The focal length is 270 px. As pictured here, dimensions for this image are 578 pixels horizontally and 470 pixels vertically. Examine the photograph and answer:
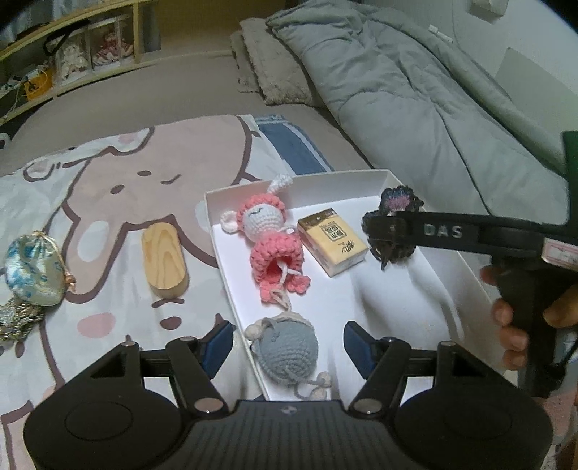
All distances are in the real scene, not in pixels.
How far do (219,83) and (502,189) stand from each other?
28.71 inches

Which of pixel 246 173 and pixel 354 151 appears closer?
pixel 246 173

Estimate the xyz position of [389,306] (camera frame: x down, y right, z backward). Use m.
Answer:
(0.048, 0.116, -0.291)

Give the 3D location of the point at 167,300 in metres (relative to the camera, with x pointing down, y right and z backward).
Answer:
(0.039, -0.127, -0.263)

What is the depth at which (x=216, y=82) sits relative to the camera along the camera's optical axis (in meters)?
0.624

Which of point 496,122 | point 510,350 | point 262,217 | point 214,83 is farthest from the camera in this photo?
point 214,83

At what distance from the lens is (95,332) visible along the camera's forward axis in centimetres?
22.0

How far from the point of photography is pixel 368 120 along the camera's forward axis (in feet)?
1.480

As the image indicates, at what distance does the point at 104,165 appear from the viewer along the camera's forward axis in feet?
1.166

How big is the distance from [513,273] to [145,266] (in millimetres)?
320

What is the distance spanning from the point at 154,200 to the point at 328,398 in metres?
0.324

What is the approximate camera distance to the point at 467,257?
0.346m

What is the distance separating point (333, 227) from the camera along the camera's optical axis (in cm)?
30.9

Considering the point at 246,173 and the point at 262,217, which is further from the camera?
the point at 246,173

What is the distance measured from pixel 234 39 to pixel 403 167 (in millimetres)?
801

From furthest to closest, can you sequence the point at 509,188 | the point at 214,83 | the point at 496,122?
the point at 214,83 → the point at 496,122 → the point at 509,188

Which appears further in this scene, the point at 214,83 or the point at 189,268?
the point at 214,83

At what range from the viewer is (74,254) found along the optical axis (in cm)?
26.2

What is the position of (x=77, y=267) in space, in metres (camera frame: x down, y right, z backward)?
(0.004, -0.257, -0.254)

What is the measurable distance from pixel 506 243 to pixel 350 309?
19.6 cm

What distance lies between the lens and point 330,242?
0.295 metres

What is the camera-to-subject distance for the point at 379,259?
12.84 inches

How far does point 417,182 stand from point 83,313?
0.508 meters
